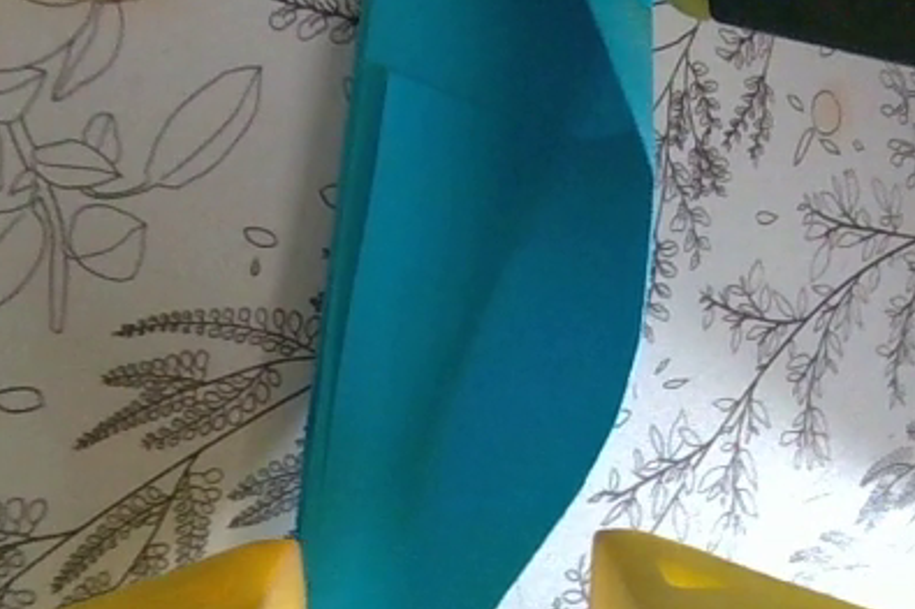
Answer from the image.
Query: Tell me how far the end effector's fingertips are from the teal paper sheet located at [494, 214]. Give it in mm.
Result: 58
